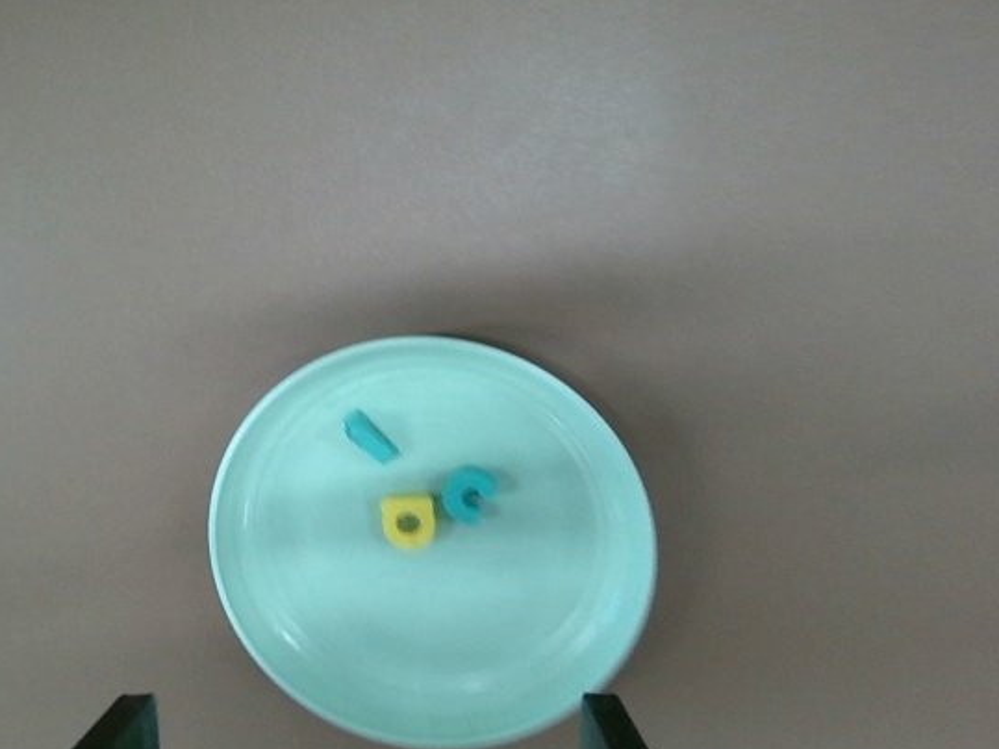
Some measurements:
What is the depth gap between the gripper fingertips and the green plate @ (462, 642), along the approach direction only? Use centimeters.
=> 17.7 centimeters
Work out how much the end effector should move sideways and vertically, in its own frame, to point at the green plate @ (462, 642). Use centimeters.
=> 3.2 centimeters to the right and 5.1 centimeters down
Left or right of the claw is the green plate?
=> Right
